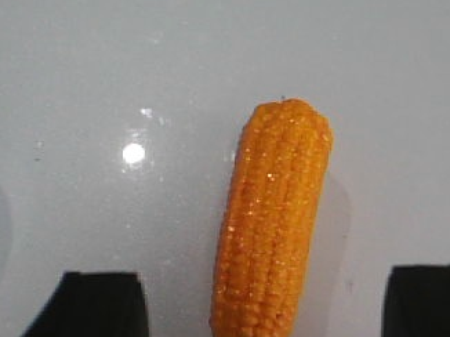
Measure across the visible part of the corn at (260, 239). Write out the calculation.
True size: about 4.1 cm
Edges: (221, 232), (309, 249)
Size in pixels = sqrt((309 - 221)^2 + (249 - 232)^2) = 90 px
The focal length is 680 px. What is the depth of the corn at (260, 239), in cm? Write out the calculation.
Distance from the camera = focal length * true size / size in pixels = 680 * 4.1 / 90 = 31.0 cm
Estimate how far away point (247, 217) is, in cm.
30.7
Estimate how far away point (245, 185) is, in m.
0.317
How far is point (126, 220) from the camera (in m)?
0.351
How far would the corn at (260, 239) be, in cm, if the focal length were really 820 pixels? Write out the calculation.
Distance from the camera = focal length * true size / size in pixels = 820 * 4.1 / 90 = 37.4 cm
